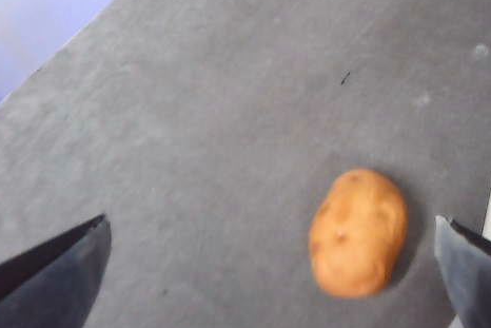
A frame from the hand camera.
Q: Whats the length of the potato
A: 3.5 in.
Q: Does the potato measure less than 1.4 in from side to side?
A: No.
